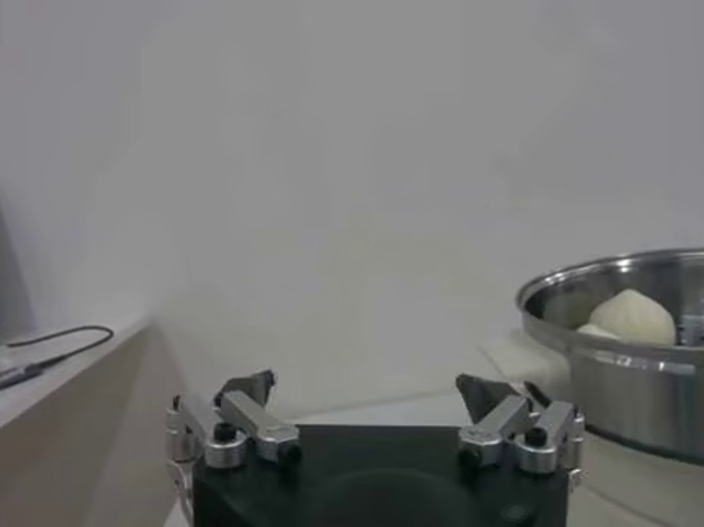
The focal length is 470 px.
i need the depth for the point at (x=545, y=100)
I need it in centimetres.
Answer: 68.2 centimetres
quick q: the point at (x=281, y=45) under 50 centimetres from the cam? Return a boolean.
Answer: false
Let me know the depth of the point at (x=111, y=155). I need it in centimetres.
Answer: 71.2 centimetres
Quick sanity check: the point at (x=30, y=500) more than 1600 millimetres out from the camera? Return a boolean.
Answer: false
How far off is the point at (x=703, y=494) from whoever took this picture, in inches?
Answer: 11.3 inches
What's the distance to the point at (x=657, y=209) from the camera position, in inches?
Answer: 27.3 inches
